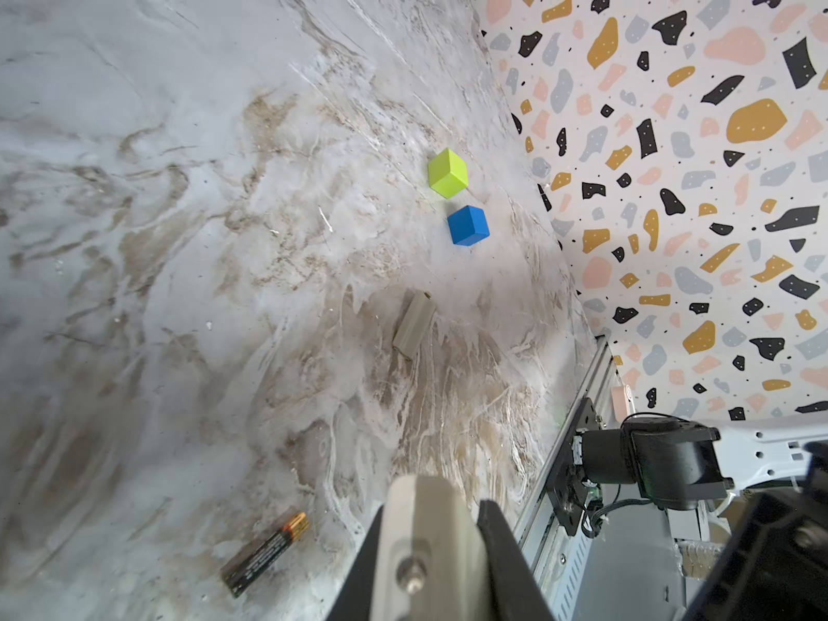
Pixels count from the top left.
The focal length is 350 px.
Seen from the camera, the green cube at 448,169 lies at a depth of 0.353m.
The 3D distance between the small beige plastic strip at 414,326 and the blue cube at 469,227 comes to 0.130m.
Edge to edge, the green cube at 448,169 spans 0.043m.
